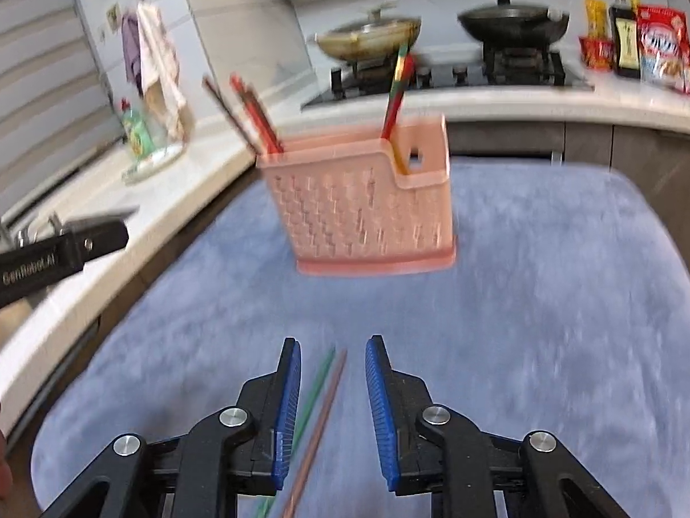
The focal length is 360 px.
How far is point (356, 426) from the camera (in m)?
0.25
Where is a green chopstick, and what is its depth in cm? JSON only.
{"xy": [265, 503], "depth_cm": 21.0}
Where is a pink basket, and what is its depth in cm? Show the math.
Pixel: (353, 217)
Edges: (278, 210), (450, 191)
Size in the image = √((450 - 278)² + (210 - 191)²) = 173 px
Actual size ≈ 17.4 cm
Distance = focal length · actual size / size in the image = 360 · 17.4 / 173 = 36.2 cm
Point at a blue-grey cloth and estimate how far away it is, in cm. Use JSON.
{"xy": [565, 320], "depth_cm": 26.4}
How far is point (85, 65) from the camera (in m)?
0.81
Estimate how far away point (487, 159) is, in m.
0.70
